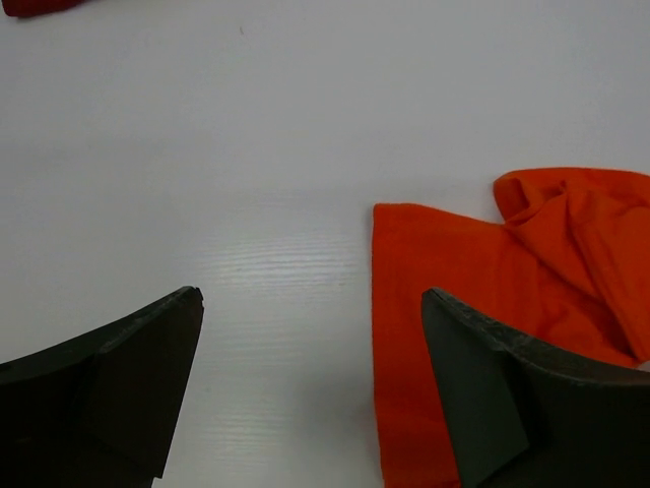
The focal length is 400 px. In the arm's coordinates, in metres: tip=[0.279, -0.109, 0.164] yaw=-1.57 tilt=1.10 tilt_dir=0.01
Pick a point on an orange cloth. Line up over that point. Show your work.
Orange cloth: pixel (561, 273)
Where the gripper would land: (324, 313)
Error right in the image: about 0.164 m
Error up in the image: about 0.024 m
Image right, in the arm's axes = (cos(yaw), sin(yaw)) = (cos(-1.57), sin(-1.57)) = (0.001, -1.000)
Image up, in the arm's axes = (-sin(yaw), cos(yaw)) = (1.000, 0.001)
Move = error right * image right + error up * image up = 0.164 * (0.001, -1.000) + 0.024 * (1.000, 0.001) = (0.024, -0.164) m
Target = tip + move = (0.279, -0.109) + (0.024, -0.164) = (0.303, -0.273) m
Length of the move = sqrt(0.024^2 + (-0.164)^2) = 0.166 m
Lined up already (within 0.02 m)? 0.166 >= 0.02, so no
